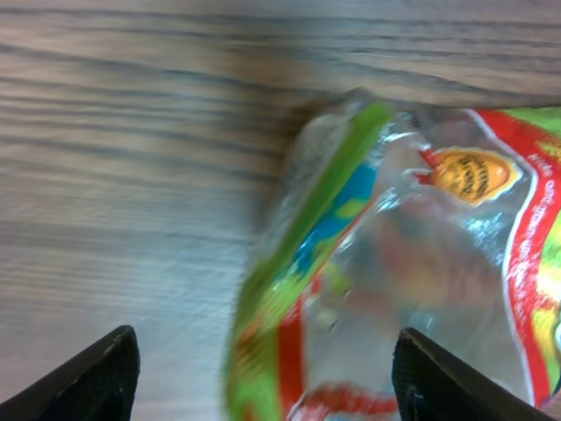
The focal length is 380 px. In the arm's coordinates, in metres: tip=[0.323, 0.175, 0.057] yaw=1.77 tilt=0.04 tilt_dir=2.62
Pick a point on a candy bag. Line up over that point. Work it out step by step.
Candy bag: at (520, 202)
Going straight down, the gripper lands at: (260, 231)
Gap right in the picture ≈ 0.079 m
Gap up in the picture ≈ 0.026 m
Picture right, in the arm's axes = (cos(yaw), sin(yaw)) = (cos(1.77), sin(1.77)) = (-0.198, 0.980)
Picture up, in the arm's axes = (-sin(yaw), cos(yaw)) = (-0.980, -0.198)
Move = gap right · picture right + gap up · picture up = 0.079 · (-0.198, 0.980) + 0.026 · (-0.980, -0.198) = (-0.041, 0.072) m
New position = tip + move = (0.323, 0.175) + (-0.041, 0.072) = (0.282, 0.247) m
Length of the move = √((-0.041)² + 0.072²) = 0.083 m
Lined up before moving (within 0.02 m)? 0.083 ≥ 0.02, so no
